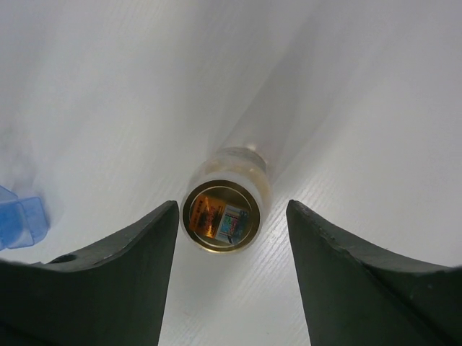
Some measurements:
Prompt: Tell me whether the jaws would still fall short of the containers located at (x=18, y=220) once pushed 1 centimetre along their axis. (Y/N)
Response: Y

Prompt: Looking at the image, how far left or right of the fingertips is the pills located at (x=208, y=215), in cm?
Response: Left 1.1 centimetres

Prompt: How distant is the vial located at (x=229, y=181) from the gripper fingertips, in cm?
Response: 2.5 centimetres

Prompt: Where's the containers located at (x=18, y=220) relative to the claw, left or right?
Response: Left

